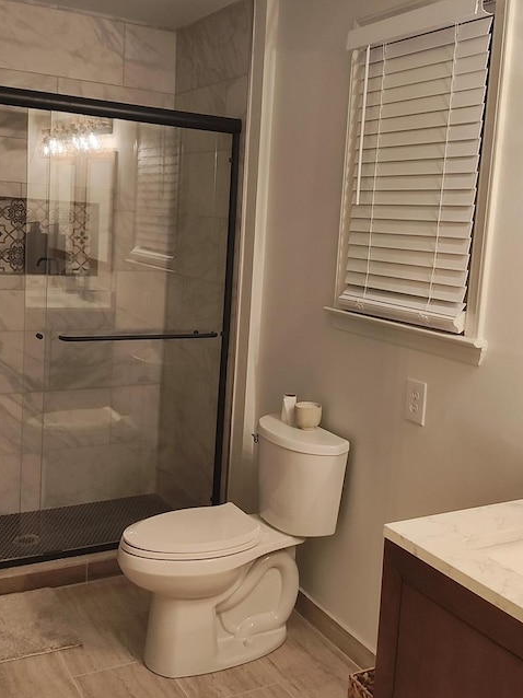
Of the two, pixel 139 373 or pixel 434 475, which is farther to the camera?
pixel 139 373

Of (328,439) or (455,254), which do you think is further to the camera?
(328,439)

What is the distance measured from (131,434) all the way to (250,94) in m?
1.55

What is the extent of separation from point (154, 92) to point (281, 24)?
38.8 inches

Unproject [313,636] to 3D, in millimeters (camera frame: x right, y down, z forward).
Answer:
(192, 1054, 2968)

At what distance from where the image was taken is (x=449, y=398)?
234cm

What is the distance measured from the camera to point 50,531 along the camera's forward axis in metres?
3.38

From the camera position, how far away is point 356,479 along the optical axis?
2.78m

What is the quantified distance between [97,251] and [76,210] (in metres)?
0.19

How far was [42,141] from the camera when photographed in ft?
9.97

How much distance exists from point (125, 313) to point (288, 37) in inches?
51.2

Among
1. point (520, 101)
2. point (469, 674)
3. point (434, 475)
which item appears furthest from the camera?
point (434, 475)

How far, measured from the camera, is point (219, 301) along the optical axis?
3.45 m

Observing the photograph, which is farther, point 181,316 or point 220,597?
point 181,316

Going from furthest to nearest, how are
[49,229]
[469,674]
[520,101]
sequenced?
[49,229] > [520,101] > [469,674]

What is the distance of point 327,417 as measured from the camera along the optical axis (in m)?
2.91

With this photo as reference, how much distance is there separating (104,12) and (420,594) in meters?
3.04

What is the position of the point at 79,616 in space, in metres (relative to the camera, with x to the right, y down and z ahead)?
(-0.68, 0.99, 3.03)

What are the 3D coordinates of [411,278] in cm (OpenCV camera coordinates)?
(46, -22, 241)

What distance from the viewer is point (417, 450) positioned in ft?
8.17

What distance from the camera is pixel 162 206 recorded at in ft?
10.9

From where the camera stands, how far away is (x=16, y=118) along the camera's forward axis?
3533 millimetres

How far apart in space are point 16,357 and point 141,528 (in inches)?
53.8
